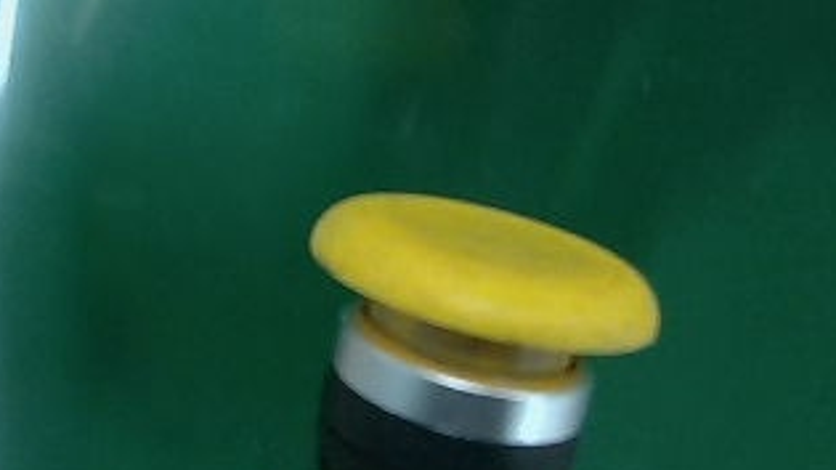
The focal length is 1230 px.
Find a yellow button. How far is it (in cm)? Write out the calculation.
Pixel: (465, 266)
Edges: (313, 230), (658, 316)
Size in the image = √((658 − 313)² + (316 − 230)²) = 356 px
Actual size ≈ 4.2 cm
Depth = focal length × actual size / size in the image = 1230 × 4.2 / 356 = 14.5 cm
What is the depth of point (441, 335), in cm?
14.2
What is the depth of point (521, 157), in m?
0.188
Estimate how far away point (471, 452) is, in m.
0.139
